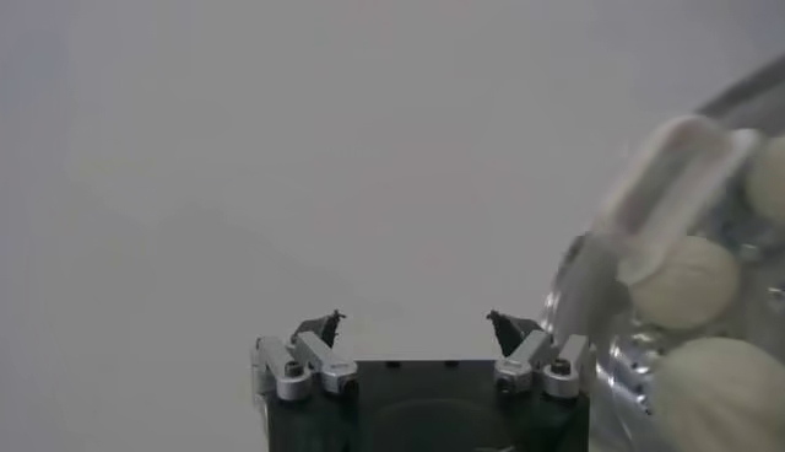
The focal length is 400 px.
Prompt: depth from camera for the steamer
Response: about 33.9 centimetres

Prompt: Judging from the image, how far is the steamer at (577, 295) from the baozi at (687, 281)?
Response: about 7.8 centimetres

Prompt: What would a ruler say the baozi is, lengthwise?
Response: about 7.6 centimetres

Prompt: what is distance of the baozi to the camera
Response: about 29.6 centimetres

